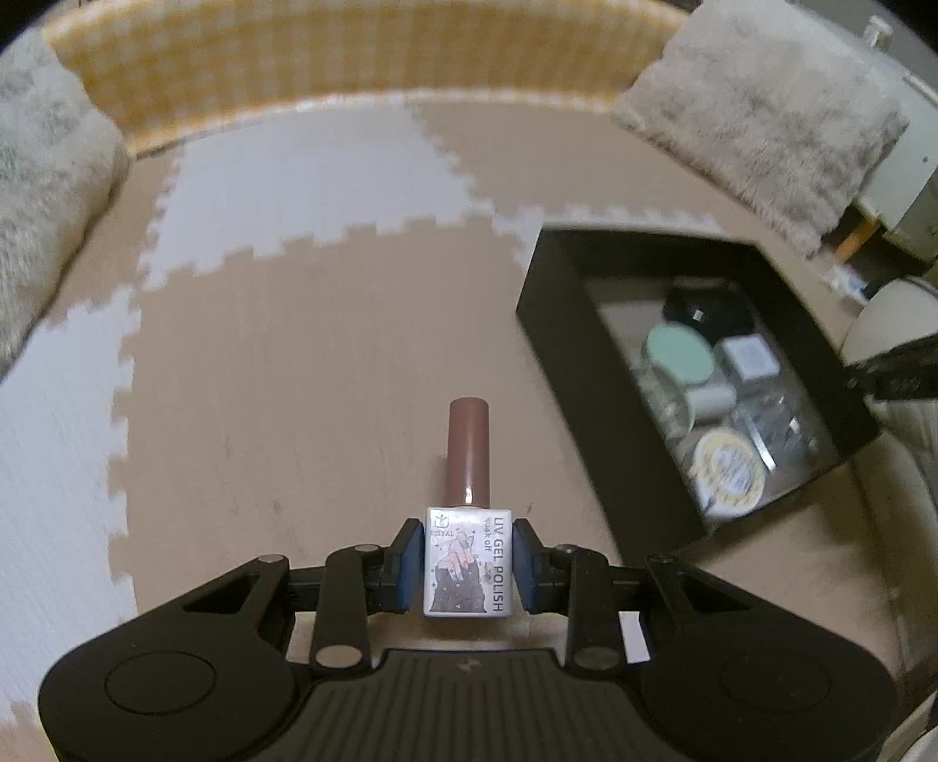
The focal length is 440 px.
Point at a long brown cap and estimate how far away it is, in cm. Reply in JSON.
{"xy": [467, 451], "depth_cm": 15.7}
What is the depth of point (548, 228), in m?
0.210
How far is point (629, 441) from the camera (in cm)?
18.0
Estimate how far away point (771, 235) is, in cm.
43.0
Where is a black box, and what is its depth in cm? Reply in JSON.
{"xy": [639, 485], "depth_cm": 17.7}
